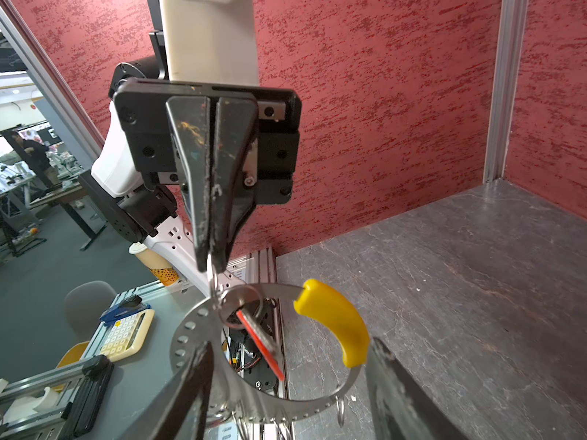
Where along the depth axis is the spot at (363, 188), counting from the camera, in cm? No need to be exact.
about 76 centimeters
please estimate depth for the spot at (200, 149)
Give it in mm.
about 107 millimeters
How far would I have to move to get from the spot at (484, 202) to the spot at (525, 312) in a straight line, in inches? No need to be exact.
about 13 inches
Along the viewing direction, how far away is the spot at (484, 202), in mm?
about 693 millimeters
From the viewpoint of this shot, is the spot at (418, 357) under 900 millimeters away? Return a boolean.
true
